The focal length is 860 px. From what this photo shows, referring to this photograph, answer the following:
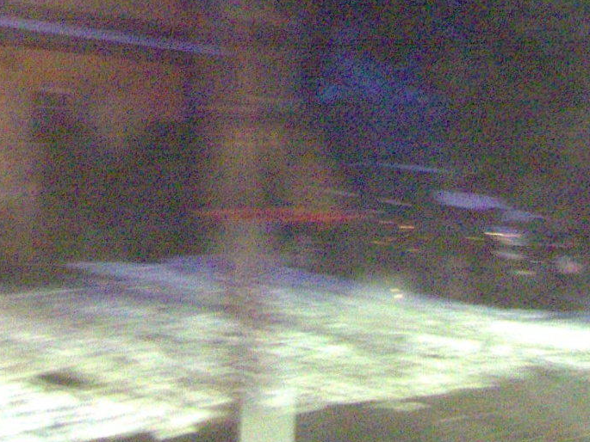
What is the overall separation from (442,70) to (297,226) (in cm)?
820

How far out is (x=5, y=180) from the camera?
1359 centimetres

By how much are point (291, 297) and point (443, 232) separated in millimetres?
2269

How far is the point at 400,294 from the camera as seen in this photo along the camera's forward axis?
10.7 m

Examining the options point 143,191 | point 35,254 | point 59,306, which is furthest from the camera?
point 35,254

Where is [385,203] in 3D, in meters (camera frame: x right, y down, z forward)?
(1.15, -0.24, 11.77)

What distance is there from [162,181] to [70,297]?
400cm

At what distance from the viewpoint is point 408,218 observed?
447 inches

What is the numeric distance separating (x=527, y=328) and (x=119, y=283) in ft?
15.7

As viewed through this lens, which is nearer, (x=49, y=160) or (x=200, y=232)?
(x=49, y=160)

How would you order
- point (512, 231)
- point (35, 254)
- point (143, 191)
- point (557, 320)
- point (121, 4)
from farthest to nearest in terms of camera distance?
point (121, 4) > point (35, 254) > point (143, 191) > point (512, 231) > point (557, 320)

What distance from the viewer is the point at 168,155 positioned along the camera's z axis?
1332 cm

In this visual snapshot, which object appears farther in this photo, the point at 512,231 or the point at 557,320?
the point at 512,231

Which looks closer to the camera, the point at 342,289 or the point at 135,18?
the point at 342,289

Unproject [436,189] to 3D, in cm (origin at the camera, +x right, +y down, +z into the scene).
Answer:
(173, -39, 1131)

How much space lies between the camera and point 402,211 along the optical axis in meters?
11.5

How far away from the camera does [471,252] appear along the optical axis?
35.3 feet

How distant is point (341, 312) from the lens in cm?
934

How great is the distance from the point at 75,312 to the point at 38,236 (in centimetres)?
405

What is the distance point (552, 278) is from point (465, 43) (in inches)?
286

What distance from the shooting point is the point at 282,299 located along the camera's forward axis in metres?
9.79

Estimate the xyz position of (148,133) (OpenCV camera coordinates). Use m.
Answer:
(-2.27, -1.30, 13.08)

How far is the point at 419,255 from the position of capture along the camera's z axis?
1125cm
